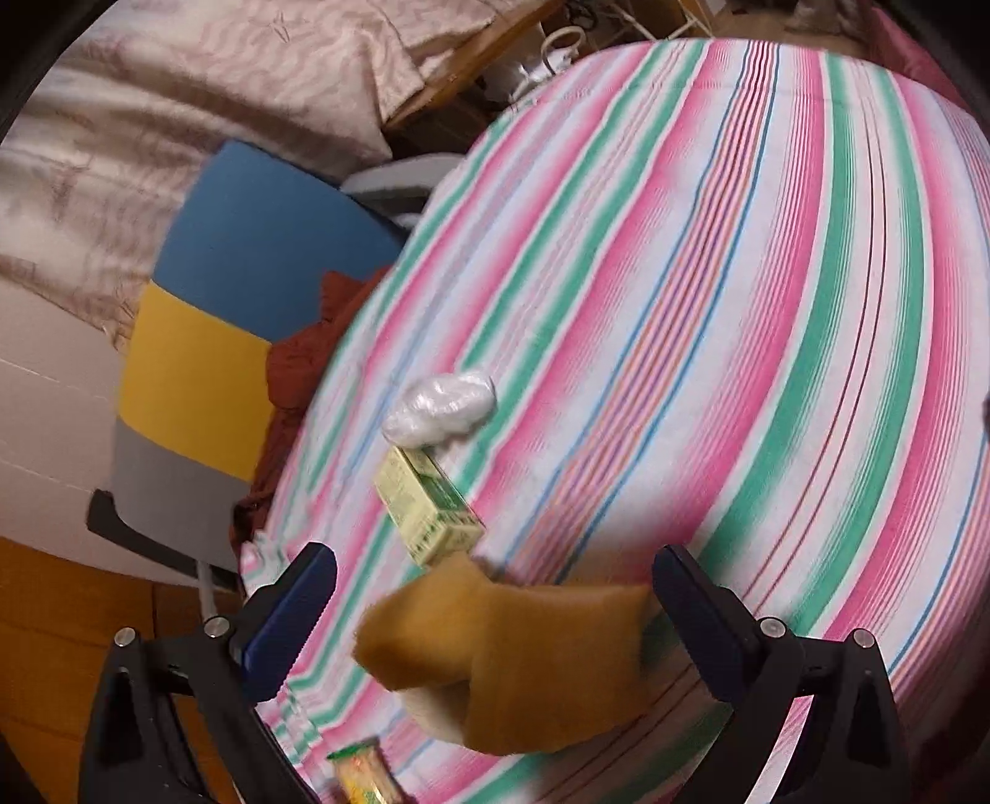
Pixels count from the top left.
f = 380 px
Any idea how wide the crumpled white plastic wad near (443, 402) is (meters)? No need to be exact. 0.04 m.
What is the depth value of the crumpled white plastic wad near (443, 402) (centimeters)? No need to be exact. 20 cm.
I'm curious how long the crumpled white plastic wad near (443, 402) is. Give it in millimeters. 72 mm.
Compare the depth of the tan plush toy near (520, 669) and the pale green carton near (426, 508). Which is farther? The pale green carton.
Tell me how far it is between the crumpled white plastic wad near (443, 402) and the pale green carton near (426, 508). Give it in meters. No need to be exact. 0.06 m.
